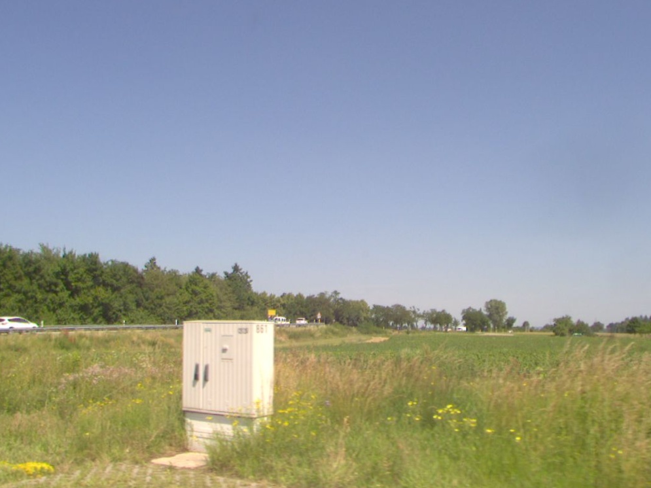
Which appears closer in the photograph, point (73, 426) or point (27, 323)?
point (73, 426)

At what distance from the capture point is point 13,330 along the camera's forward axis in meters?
57.2

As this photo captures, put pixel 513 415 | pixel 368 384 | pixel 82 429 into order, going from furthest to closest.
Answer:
pixel 368 384, pixel 82 429, pixel 513 415

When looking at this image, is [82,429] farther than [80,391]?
No

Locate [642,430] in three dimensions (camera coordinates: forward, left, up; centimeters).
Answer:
(584, -292, -165)

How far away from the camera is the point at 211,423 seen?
7598 mm

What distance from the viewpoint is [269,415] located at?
23.7 feet

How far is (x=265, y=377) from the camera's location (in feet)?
24.4

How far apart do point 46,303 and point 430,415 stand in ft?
261

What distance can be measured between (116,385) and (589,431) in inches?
269

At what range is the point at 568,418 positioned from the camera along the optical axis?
6.94 m

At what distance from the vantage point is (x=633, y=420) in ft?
19.9

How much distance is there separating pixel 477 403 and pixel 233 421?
10.6ft

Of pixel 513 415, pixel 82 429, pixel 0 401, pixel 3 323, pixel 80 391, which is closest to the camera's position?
pixel 513 415

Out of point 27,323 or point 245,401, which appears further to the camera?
point 27,323

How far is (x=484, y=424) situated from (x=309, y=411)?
2049 mm

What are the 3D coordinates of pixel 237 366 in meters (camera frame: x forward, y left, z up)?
(7.43, 1.03, -1.39)

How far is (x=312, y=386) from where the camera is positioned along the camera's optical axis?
29.1ft

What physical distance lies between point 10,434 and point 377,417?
4.86 m

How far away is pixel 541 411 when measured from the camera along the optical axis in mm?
7364

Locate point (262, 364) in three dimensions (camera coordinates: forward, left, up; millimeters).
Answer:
(7381, 740, -1351)

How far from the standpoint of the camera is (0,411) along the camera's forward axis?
423 inches

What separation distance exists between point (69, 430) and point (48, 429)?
0.77 metres
